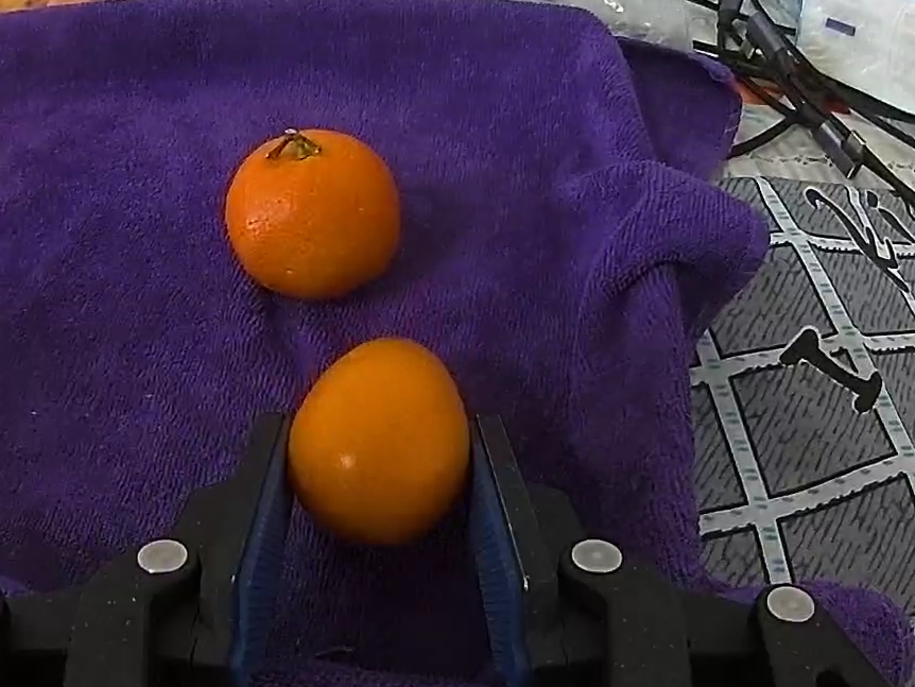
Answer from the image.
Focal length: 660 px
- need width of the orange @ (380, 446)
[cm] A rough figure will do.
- 3 centimetres
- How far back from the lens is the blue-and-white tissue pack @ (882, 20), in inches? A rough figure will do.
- 8 inches
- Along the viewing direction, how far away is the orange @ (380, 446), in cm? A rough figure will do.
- 10 centimetres
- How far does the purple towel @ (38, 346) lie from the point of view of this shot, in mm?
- 155 millimetres
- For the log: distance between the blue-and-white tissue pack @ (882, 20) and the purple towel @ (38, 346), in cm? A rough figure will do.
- 34 centimetres
